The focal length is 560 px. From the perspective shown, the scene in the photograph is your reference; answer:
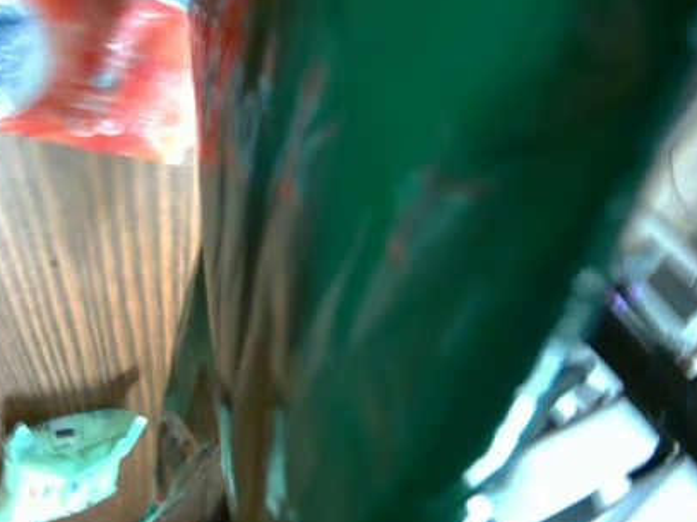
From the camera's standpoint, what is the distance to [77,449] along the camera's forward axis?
0.971ft

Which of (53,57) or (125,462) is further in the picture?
(125,462)

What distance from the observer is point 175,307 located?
0.944 ft

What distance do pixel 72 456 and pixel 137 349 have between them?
6.7 cm

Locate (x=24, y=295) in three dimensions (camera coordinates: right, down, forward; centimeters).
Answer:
(-14.1, 1.5, 22.9)

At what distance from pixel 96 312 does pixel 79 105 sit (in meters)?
0.139

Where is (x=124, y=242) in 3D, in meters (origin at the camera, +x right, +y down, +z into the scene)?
(-0.098, -0.008, 0.234)

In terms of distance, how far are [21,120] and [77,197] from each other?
0.213 feet

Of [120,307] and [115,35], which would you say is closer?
[115,35]

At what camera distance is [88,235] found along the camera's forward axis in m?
0.221

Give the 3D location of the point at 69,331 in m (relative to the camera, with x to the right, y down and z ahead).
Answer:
(-0.136, 0.034, 0.260)

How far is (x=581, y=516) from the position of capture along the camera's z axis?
48.3 cm

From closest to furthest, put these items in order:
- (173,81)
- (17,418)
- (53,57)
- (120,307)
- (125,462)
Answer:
1. (53,57)
2. (173,81)
3. (120,307)
4. (17,418)
5. (125,462)

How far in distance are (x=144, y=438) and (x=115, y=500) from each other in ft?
0.345

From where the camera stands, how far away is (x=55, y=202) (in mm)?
201

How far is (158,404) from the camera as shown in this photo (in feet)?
1.173

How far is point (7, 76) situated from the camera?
0.434 ft

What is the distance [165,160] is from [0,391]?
0.583 feet

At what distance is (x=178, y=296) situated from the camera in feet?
0.924

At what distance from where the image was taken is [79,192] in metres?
0.204

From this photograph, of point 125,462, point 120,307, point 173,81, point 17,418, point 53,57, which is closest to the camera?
point 53,57

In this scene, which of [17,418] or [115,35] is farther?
[17,418]

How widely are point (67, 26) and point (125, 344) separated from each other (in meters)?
0.197
